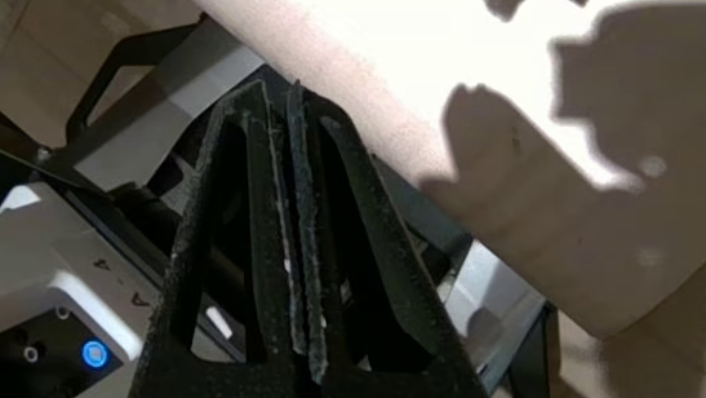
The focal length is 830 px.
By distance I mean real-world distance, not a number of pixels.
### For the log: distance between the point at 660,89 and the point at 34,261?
0.298 m

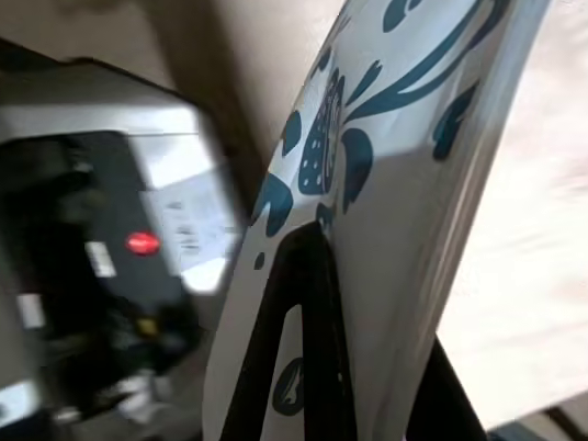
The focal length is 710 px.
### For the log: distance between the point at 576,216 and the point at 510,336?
0.058 m

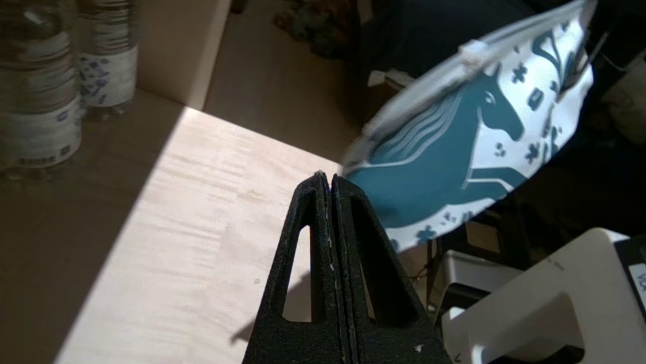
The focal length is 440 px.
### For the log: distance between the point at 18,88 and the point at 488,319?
0.468 m

